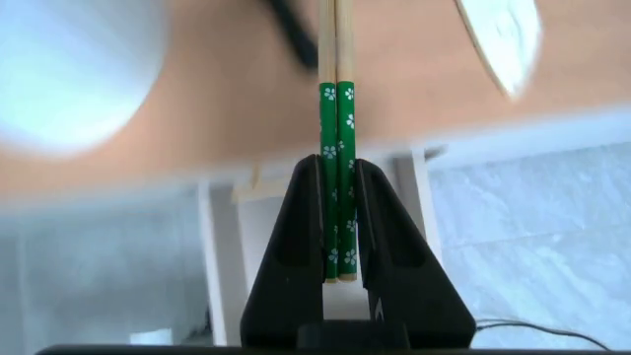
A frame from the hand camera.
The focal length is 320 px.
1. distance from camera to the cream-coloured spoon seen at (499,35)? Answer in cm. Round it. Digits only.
24
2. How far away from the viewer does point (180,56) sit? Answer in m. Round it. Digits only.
0.26
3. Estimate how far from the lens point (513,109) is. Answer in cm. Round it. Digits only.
24
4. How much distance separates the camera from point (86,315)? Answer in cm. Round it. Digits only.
105
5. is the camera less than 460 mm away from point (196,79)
Yes
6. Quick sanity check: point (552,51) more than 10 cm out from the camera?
Yes
